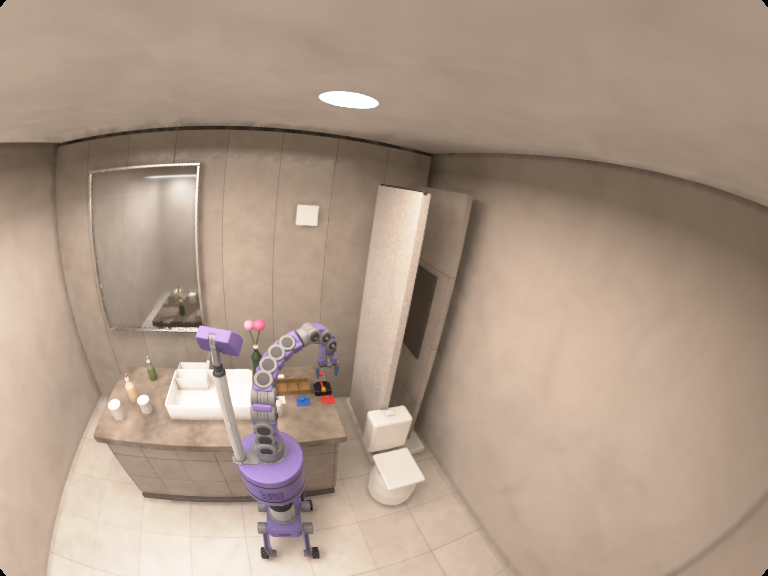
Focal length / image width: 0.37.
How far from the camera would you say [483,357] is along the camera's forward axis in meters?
1.969

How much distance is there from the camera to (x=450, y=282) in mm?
2008

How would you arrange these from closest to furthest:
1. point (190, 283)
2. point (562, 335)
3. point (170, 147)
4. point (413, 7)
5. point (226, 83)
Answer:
point (413, 7)
point (226, 83)
point (562, 335)
point (170, 147)
point (190, 283)

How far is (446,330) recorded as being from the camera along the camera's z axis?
2.411 meters

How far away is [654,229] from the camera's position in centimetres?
85.3

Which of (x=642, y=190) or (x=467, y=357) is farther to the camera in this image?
(x=467, y=357)

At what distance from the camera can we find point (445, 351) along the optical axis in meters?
2.417

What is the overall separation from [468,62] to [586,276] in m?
1.177

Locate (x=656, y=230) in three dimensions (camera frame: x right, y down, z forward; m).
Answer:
(1.209, -0.255, 0.843)

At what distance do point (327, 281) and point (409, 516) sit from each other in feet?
7.226

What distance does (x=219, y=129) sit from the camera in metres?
1.802

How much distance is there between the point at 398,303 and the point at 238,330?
1577 millimetres

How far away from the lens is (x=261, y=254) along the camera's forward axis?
2.246m

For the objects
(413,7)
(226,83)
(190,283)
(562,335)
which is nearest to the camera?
(413,7)

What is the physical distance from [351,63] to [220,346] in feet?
3.358

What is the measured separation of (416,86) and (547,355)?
1.516 m

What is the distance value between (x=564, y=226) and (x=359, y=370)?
2083mm

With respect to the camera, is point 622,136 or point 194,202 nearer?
point 622,136

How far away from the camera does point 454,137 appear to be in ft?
5.297

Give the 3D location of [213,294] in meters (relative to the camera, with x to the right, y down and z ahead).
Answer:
(-1.489, 0.057, 2.200)

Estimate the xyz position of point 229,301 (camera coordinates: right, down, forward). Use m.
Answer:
(-1.365, 0.119, 2.280)

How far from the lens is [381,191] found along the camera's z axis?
211.5 cm

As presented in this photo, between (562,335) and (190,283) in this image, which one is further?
(190,283)
